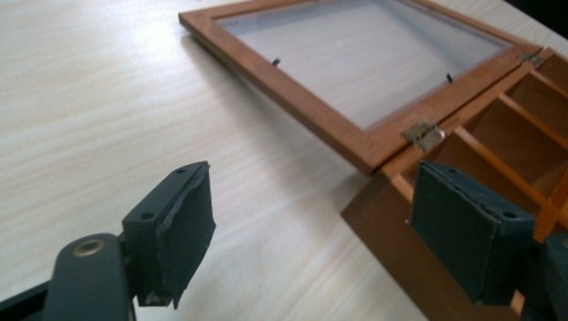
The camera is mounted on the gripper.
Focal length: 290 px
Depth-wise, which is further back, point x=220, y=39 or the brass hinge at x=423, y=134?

Point x=220, y=39 is deeper.

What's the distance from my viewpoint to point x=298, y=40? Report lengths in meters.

It's about 0.269 meters away.

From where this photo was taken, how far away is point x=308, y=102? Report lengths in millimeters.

The camera is 169 millimeters from point x=308, y=102.

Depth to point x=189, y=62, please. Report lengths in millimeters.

Close to 221 millimeters.

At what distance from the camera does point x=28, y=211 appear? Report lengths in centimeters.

Its depth is about 13.9 centimeters.

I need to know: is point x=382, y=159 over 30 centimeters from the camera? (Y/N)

N.

